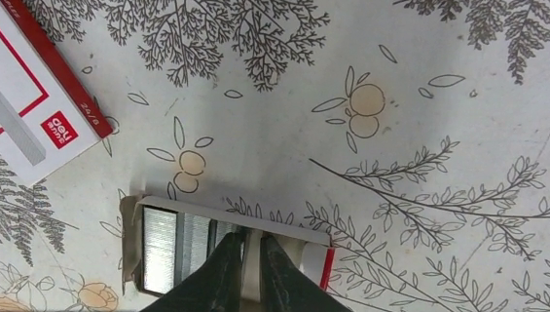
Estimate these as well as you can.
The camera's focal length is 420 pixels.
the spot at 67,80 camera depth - 134 millimetres
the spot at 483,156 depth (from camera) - 128 millimetres
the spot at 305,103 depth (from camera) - 132 millimetres
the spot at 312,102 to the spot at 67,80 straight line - 79 millimetres
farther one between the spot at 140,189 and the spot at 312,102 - The spot at 140,189
